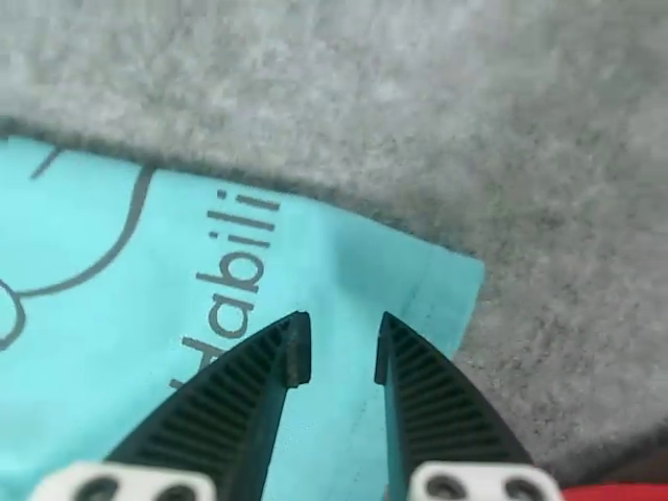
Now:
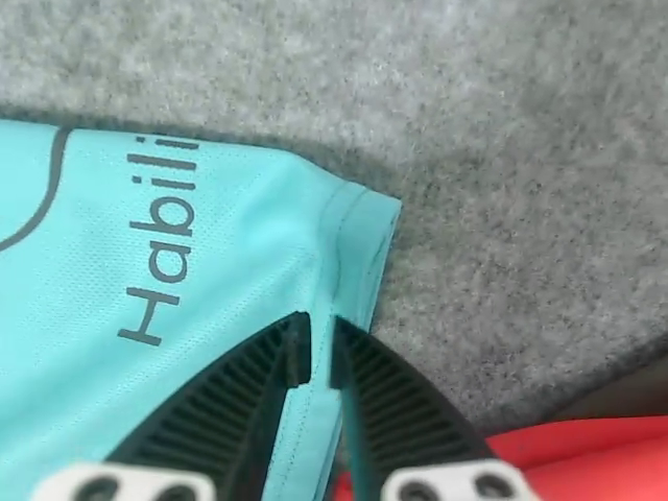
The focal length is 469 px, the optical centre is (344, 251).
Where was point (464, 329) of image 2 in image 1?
[520, 386]
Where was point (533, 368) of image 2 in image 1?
[582, 429]
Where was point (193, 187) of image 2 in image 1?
[272, 230]
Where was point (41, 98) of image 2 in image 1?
[119, 127]
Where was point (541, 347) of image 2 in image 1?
[592, 408]
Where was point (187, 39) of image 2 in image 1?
[278, 77]
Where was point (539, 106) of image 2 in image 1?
[621, 174]
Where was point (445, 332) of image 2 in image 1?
[501, 388]
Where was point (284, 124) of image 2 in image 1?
[365, 171]
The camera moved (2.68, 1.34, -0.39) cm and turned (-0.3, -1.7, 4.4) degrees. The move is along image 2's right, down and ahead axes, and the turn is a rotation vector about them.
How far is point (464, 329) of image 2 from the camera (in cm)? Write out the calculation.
In image 1: (520, 386)
Lens distortion: small
Corrected for the turn = (520, 386) rotated by (0.3, 1.7, -4.4) degrees = (546, 370)
Disparity in x = 546 - 464 = 82 px
Pixels from centre = 546 - 344 = 202 px
Depth = (focal length * move right - pixels from centre * move ahead) / disparity = (469 * 2.68 - 202 * (-0.39)) / 82 = (1256.92 - (-78.78)) / 82 = 1335.7 / 82 = 16.3 cm
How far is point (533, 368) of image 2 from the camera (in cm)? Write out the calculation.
In image 1: (582, 429)
Lens distortion: small
Corrected for the turn = (582, 429) rotated by (0.3, 1.7, -4.4) degrees = (612, 409)
Disparity in x = 612 - 533 = 79 px
Pixels from centre = 612 - 344 = 268 px
Depth = (focal length * move right - pixels from centre * move ahead) / disparity = (469 * 2.68 - 268 * (-0.39)) / 79 = (1256.92 - (-104.52)) / 79 = 1361.44 / 79 = 17.2 cm
